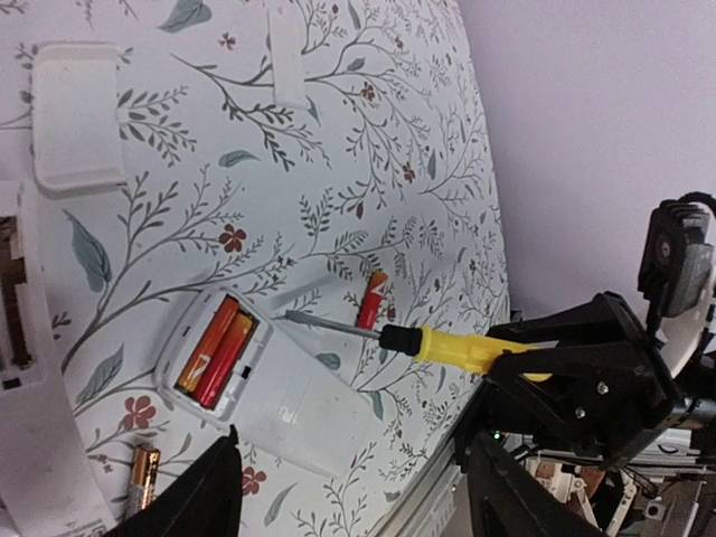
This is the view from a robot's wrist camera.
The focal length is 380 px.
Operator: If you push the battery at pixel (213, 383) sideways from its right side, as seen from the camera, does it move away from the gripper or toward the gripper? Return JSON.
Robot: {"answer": "away from the gripper"}
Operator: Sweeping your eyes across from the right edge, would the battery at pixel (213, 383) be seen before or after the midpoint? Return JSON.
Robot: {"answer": "after"}
